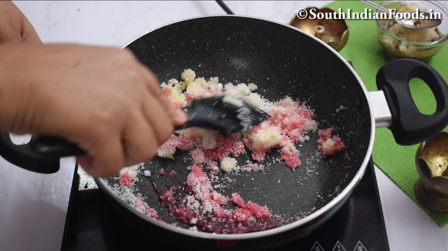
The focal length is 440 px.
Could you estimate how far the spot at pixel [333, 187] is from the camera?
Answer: around 16.6 in
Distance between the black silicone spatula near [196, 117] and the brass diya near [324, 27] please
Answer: around 9.2 in
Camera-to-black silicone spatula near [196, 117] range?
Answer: around 16.6 in
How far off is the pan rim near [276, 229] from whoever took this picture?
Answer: around 13.4 in
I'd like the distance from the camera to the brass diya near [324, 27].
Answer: around 21.8 in
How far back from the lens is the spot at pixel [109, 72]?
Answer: around 12.6 in
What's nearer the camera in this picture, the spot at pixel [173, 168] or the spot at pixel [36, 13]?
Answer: the spot at pixel [173, 168]
